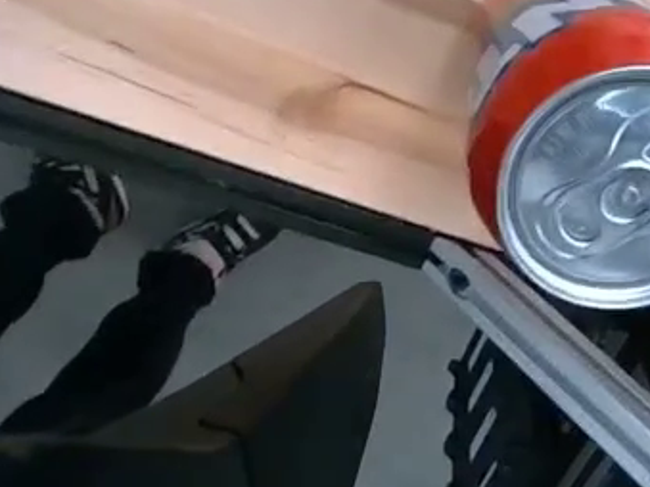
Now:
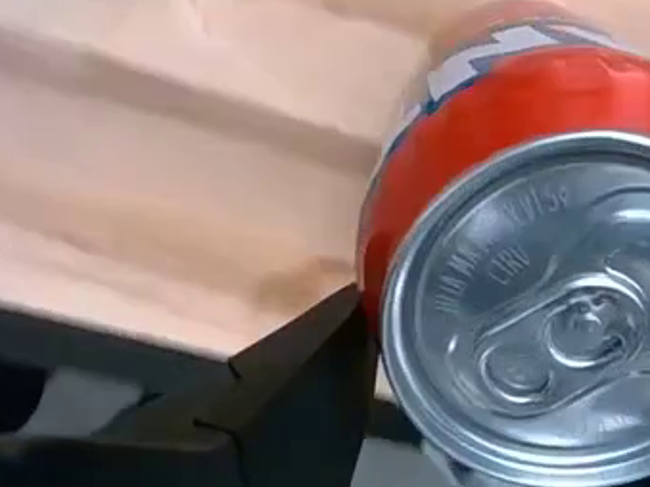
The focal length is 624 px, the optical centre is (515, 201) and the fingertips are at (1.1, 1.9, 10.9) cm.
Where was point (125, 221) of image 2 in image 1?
[164, 28]
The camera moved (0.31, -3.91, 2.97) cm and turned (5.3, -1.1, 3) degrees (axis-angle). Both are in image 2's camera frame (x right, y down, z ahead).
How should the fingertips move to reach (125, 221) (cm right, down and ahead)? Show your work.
Same point in image 1: (164, 28)
Lens distortion: small
Without the rotation = (164, 28) rotated by (-5.3, 1.1, -3) degrees = (179, 108)
Shift in y = 108 - 221 = -113 px
Pixels from centre = 108 - 201 = -93 px
Depth = (focal length * move down - pixels from centre * move ahead) / shift = (624 * (-3.91) - (-93) * 2.97) / (-113) = (-2439.84 - (-276.21)) / (-113) = -2163.63 / (-113) = 19.1 cm
Right of the camera ≈ -12.1 cm
Down from the camera ≈ 0.6 cm
From the fingertips = (right, down, depth) - fingertips = (-12.1, 0.6, 19.1) - (1.1, 1.9, 10.9) = (-13.2, -1.3, 8.2) cm
If I closed now, would that point be between the fingertips? no
